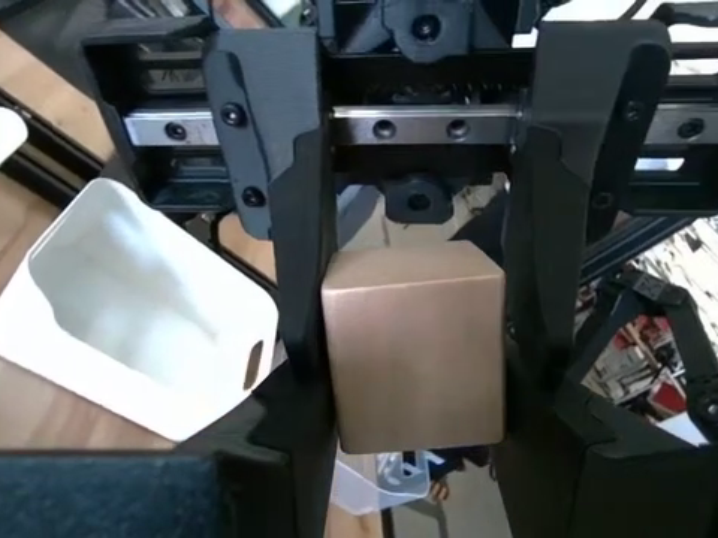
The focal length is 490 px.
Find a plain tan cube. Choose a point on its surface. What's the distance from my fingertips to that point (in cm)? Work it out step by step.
Where the fingertips would meet: pixel (411, 357), depth ≈ 11.0 cm
Plain tan cube: pixel (412, 298), depth ≈ 8.4 cm
Ahead = object depth - fingertip depth = 8.4 - 11.0 = -2.6 cm
Right of the fingertips ≈ -0.2 cm
Down from the fingertips ≈ -1.5 cm
Straight-line distance = √(ahead² + right² + down²) = √((-2.6)² + (-0.2)² + (-1.5)²) = 3.0 cm
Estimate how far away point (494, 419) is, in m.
0.09
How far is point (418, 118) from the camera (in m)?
0.12
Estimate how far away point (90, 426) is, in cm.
35.3
